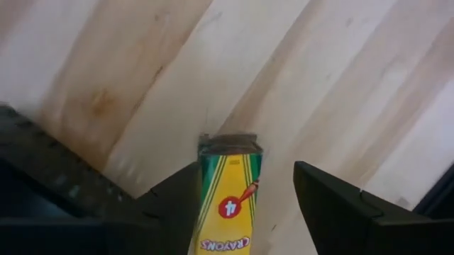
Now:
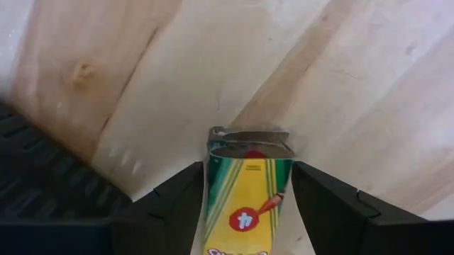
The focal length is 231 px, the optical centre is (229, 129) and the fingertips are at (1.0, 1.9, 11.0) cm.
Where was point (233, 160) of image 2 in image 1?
[219, 156]
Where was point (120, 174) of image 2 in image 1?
[126, 182]
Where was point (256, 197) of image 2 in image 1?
[237, 187]
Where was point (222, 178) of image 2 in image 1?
[211, 172]
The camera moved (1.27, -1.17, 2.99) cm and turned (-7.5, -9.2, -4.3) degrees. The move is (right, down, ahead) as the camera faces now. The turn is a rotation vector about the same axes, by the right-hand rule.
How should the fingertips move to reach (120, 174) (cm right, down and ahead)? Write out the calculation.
In image 1: (126, 182)
Lens distortion: small
With the camera's turn undone = (126, 182) rotated by (7.5, 9.2, 4.3) degrees = (167, 143)
Shift in x = 167 - 120 = 47 px
Pixels from centre = 167 - 229 = -62 px
Depth = (focal length · move right - pixels from centre · move ahead) / shift = (231 · 1.27 - (-62) · 2.99) / 47 = (293.37 - (-185.38)) / 47 = 478.75 / 47 = 10.2 cm
Right of the camera = (x - centre x) · depth / focal length = (120 - 229) · 10.2 / 231 = -4.8 cm
Down from the camera = (y - centre y) · depth / focal length = (174 - 129) · 10.2 / 231 = 2.0 cm
From the fingertips = (right, down, depth) - fingertips = (-4.8, 2.0, 10.2) - (1.0, 1.9, 11.0) = (-5.8, 0.1, -0.8) cm
Is that point where the fingertips would close? no
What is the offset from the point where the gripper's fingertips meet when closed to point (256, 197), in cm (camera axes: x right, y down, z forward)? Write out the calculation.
In image 1: (237, 187)
Lens distortion: small
With the camera's turn undone = (237, 187) rotated by (7.5, 9.2, 4.3) degrees = (271, 158)
Shift in y = 158 - 197 = -39 px
Pixels from centre = 158 - 129 = 29 px
Depth = (focal length · move down - pixels from centre · move ahead) / shift = (231 · (-1.17) - 29 · 2.99) / (-39) = (-270.27 - 86.71) / (-39) = -356.98 / (-39) = 9.2 cm
Right of the camera = (x - centre x) · depth / focal length = (256 - 229) · 9.2 / 231 = 1.1 cm
Down from the camera = (y - centre y) · depth / focal length = (197 - 129) · 9.2 / 231 = 2.7 cm
From the fingertips = (right, down, depth) - fingertips = (1.1, 2.7, 9.2) - (1.0, 1.9, 11.0) = (0.1, 0.8, -1.8) cm
Is that point where the fingertips would close? yes
